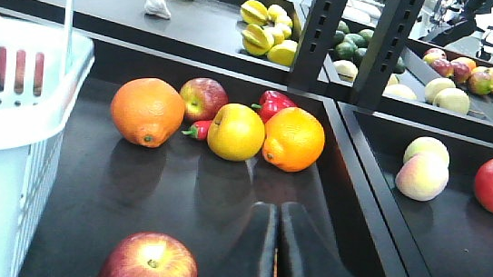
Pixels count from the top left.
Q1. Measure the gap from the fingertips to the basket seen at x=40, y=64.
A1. 40.8 cm

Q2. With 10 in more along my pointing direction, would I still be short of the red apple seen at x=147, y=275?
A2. no

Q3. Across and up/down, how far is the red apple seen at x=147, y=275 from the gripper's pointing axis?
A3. left 9.9 cm and down 15.4 cm

